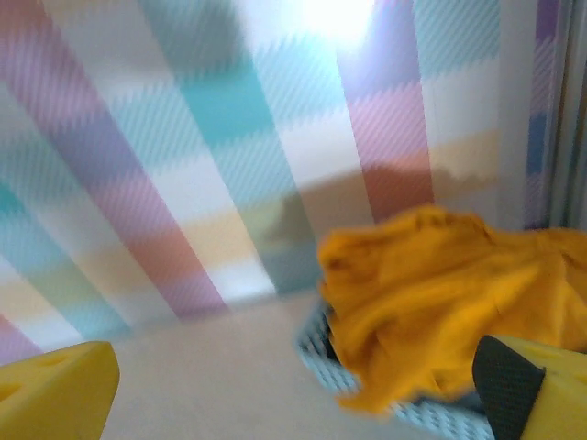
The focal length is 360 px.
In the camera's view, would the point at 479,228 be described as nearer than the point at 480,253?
No

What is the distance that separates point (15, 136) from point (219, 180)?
241 mm

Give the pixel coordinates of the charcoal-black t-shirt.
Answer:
[331,355]

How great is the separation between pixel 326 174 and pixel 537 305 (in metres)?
0.271

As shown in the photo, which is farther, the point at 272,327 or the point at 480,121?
the point at 272,327

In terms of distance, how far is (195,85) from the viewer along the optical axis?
0.399 metres

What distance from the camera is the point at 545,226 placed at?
0.538 meters

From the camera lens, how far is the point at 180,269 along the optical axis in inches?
21.55

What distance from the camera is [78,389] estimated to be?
7.8 cm

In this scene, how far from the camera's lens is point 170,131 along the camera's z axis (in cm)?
42.7

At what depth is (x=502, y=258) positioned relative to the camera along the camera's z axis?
1.029 feet

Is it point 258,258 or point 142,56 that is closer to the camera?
point 142,56

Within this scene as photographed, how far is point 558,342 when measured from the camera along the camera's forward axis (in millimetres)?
266

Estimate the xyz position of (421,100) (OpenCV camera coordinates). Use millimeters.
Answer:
(156, -143, 424)

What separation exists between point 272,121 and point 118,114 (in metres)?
0.178

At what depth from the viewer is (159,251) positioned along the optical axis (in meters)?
0.526

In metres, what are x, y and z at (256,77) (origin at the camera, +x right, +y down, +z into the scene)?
(-0.036, -0.160, 0.399)

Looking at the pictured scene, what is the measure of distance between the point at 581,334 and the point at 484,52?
302 millimetres
